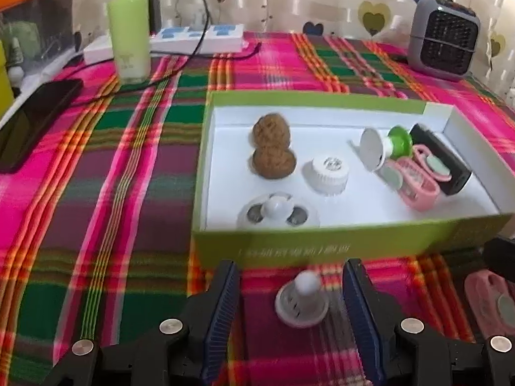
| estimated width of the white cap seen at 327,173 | 1.1 inches. |
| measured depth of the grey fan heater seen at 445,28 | 14.8 inches. |
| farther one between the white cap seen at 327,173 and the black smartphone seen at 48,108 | The black smartphone. |
